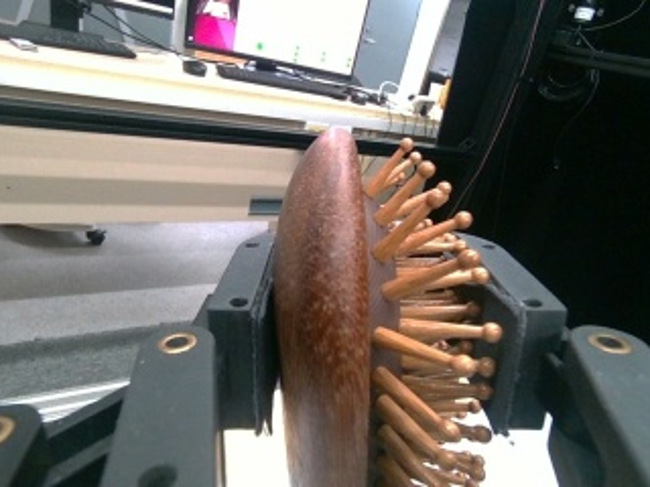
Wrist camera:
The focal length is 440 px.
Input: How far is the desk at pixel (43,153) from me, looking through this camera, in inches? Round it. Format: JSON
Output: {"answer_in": 43}
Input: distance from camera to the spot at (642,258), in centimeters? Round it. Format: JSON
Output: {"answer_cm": 112}
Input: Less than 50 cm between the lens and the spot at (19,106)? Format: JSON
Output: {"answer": false}
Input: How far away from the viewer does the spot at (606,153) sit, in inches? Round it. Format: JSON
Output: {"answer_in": 47}
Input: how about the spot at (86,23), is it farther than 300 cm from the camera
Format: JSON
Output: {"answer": false}
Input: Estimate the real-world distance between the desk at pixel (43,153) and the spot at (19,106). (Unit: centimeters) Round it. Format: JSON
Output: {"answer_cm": 38}
